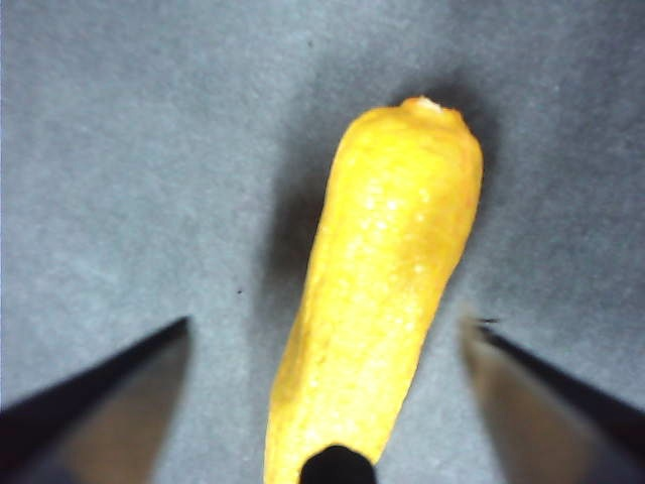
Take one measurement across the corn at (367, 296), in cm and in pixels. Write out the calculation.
Physical size ≈ 3.7 cm
Opposite edges: (306, 280), (435, 314)
Size in pixels = √((435 − 306)² + (314 − 280)²) = 133 px
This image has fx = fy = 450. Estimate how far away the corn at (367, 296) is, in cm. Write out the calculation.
Distance = focal length × physical size / size in pixels = 450 × 3.7 / 133 = 12.5 cm
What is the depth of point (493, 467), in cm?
15.8
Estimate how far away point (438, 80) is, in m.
0.138
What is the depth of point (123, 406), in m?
0.091
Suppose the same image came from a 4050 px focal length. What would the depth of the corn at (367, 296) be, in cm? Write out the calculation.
Distance = focal length × physical size / size in pixels = 4050 × 3.7 / 133 = 112.7 cm
